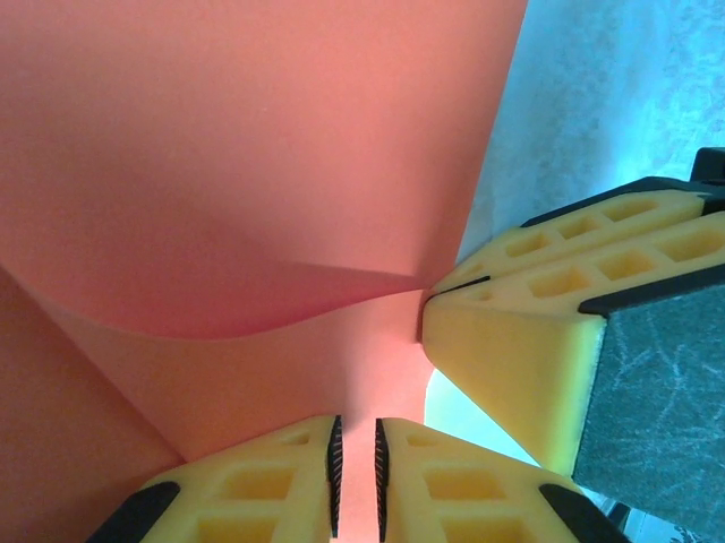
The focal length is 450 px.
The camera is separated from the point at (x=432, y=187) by 0.098 m.
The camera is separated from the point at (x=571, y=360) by 0.074 m.
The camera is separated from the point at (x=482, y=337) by 0.090 m.
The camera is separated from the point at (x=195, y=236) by 0.063 m.
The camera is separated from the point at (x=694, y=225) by 0.085 m.
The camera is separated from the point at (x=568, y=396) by 0.077 m.
